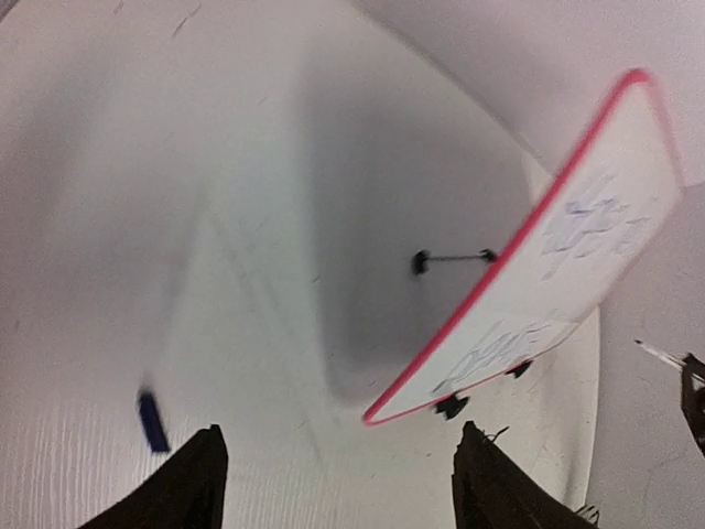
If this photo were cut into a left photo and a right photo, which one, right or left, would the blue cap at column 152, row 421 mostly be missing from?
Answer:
Right.
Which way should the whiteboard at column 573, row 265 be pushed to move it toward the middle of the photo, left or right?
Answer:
Left.
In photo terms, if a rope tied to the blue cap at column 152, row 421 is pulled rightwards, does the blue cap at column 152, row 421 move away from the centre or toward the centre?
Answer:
Toward the centre.
